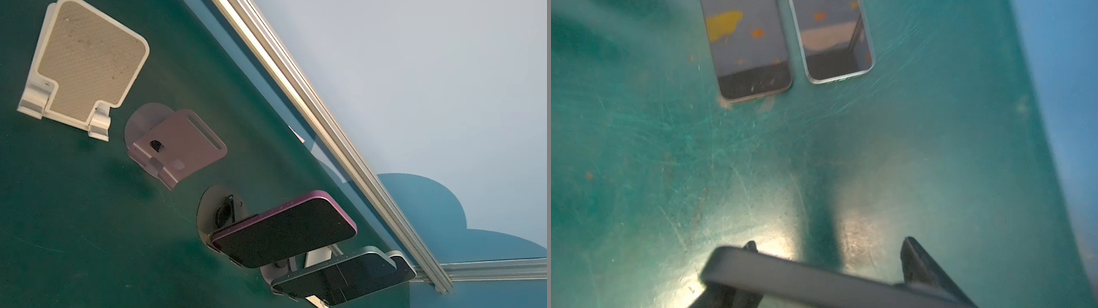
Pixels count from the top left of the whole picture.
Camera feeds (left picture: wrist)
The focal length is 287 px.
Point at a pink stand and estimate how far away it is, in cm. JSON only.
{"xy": [174, 144], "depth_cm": 27.5}
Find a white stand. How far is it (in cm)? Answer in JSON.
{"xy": [86, 61], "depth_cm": 22.1}
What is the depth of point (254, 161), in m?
0.443
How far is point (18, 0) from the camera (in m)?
0.258
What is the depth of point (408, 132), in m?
0.497
